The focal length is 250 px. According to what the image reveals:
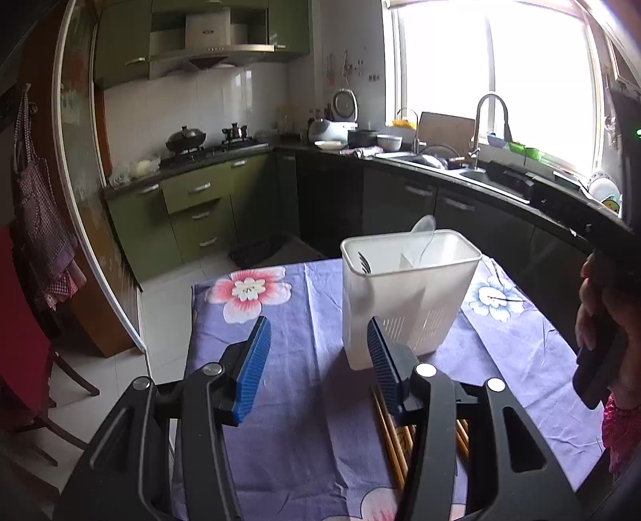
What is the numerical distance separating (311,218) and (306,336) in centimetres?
140.3

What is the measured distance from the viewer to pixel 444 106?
3.983 feet

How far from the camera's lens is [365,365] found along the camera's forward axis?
28.7 cm

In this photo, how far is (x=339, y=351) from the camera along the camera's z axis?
0.319 meters

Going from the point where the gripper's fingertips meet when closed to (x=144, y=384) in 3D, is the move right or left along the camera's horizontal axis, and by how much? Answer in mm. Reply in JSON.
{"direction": "left", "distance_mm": 60}

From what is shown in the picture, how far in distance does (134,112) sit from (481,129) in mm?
2485

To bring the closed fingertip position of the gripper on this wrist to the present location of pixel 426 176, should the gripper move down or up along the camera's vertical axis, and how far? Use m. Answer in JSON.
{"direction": "up", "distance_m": 0.374}

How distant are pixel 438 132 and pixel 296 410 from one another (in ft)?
4.983

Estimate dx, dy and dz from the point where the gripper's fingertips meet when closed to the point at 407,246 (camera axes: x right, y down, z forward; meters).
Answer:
(0.100, -0.053, 0.133)

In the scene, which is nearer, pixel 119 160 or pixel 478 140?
pixel 478 140

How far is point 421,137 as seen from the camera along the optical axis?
126.5cm

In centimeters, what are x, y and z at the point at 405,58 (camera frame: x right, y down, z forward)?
(62.3, -145.2, 122.2)

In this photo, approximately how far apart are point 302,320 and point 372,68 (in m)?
1.819

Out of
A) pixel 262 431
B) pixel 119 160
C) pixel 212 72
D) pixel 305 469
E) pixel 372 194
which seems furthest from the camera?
pixel 212 72

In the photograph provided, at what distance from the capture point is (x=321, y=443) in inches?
8.35

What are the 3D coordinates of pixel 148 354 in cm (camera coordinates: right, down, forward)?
(-96.9, 52.1, 108.7)

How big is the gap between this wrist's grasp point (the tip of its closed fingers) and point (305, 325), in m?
0.240

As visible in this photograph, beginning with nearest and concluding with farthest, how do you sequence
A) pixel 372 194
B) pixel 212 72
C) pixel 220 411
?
pixel 220 411, pixel 372 194, pixel 212 72

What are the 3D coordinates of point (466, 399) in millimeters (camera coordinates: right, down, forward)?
(50, 46, 63)

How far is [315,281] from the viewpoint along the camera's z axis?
0.453m

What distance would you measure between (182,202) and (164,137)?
79.5 centimetres

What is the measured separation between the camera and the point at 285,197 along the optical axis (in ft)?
6.056

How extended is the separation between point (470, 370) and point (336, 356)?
0.191 m

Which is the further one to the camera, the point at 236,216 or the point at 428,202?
the point at 236,216

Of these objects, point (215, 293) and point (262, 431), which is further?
point (215, 293)

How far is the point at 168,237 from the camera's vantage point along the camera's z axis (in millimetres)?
1501

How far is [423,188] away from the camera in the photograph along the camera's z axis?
2.927ft
